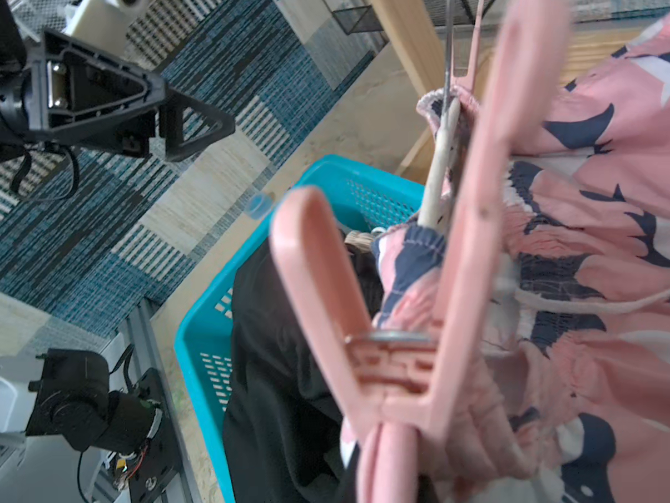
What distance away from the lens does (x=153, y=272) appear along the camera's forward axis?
0.822 meters

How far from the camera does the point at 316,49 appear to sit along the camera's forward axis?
0.822m

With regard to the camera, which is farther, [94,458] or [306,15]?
[306,15]

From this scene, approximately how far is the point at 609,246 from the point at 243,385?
259 mm

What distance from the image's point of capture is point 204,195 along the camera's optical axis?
81.5 cm

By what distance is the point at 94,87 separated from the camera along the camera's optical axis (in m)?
0.320

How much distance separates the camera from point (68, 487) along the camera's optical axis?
60.6 centimetres

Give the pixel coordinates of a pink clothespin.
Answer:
(394, 380)

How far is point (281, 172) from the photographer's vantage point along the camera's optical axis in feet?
2.525

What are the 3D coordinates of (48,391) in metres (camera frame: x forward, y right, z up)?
(0.448, -0.301, -0.139)

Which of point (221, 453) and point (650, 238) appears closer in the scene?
point (650, 238)

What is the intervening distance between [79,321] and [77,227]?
17.4 cm

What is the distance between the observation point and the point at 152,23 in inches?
26.71

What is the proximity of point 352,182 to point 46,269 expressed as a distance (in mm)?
614

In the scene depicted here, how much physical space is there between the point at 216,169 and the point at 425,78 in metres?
0.533

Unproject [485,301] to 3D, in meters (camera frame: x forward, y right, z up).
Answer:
(0.074, 0.031, -0.010)

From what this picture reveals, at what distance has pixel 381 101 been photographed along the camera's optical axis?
68.4 centimetres

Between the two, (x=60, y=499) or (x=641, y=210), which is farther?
(x=60, y=499)
